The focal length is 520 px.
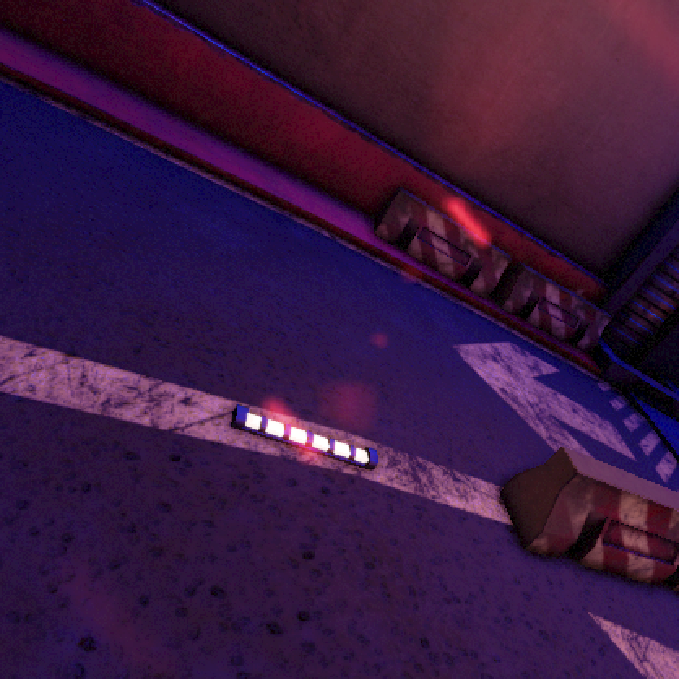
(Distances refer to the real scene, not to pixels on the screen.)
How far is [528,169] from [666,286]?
4099 millimetres

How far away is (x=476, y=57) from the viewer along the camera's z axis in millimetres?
8997

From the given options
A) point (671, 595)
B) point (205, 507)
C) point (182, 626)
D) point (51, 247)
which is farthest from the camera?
point (671, 595)

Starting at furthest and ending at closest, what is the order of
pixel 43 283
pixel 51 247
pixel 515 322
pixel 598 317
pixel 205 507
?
pixel 598 317 > pixel 515 322 > pixel 51 247 > pixel 43 283 > pixel 205 507

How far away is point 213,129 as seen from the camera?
28.9ft

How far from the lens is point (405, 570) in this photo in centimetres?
357

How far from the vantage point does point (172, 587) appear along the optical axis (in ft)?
9.03

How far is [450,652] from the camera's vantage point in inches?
127

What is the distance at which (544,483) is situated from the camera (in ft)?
14.5

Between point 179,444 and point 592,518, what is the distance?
352cm

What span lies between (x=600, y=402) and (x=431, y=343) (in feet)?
13.1

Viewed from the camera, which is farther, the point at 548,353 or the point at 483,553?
the point at 548,353

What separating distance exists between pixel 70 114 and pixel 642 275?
1058cm

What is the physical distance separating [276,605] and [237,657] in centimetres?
35

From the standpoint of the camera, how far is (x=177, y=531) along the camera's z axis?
3.00 m

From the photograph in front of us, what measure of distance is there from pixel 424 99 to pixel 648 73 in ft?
14.4

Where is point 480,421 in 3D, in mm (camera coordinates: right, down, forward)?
(1626, 926, 5845)

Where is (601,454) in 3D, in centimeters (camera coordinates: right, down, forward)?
(366, 158, 695)

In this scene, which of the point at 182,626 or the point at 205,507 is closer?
the point at 182,626

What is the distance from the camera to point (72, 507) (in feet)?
9.27

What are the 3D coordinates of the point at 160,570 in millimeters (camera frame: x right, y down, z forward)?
(-878, 1150, 2783)

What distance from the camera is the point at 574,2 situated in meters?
8.56
